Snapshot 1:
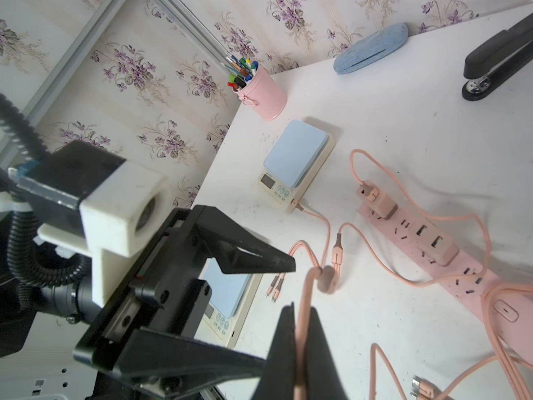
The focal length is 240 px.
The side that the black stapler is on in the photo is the right.
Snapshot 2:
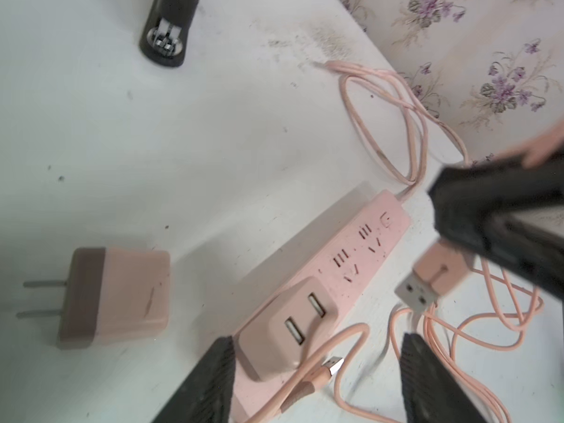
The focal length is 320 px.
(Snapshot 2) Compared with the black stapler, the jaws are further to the right in the image.
